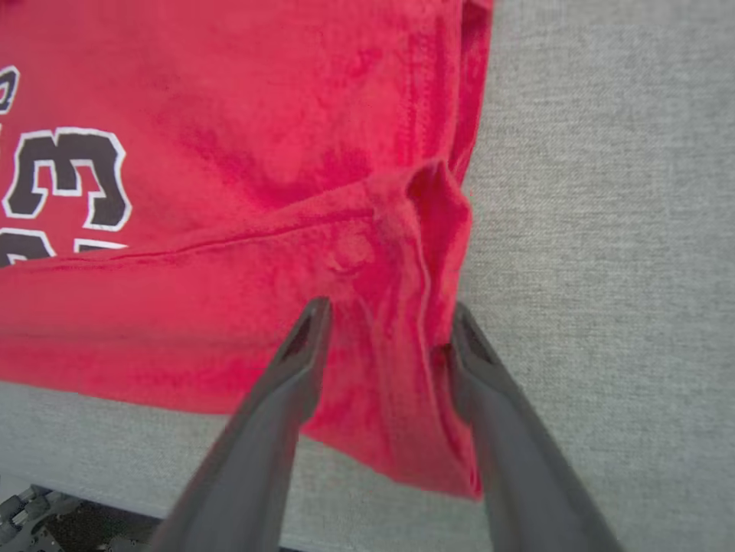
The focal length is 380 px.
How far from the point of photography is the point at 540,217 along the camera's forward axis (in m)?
0.122

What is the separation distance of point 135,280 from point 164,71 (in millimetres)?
91

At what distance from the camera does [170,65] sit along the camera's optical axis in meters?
0.160

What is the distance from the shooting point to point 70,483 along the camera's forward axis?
17.0cm

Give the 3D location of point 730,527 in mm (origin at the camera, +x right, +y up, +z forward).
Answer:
(109, -76, 105)

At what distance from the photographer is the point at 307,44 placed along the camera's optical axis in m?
0.145

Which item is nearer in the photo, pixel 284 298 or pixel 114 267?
pixel 284 298

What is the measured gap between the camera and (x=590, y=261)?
0.118 meters

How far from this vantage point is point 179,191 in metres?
0.152

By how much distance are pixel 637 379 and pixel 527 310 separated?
0.038 m

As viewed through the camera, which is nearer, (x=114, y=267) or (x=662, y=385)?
(x=662, y=385)

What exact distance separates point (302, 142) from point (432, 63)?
0.053 meters

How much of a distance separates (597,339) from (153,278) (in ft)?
0.535

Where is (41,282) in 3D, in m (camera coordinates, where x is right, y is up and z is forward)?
(-0.144, -0.003, 0.163)

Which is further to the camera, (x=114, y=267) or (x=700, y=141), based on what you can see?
(x=114, y=267)

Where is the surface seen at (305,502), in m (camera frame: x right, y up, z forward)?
(-0.023, -0.084, 0.138)

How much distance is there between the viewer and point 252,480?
0.065 metres

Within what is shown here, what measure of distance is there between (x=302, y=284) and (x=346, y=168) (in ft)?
0.142

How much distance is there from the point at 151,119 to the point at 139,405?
12.4 centimetres

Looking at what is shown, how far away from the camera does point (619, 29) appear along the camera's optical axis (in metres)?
0.121

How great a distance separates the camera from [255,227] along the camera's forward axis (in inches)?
5.37
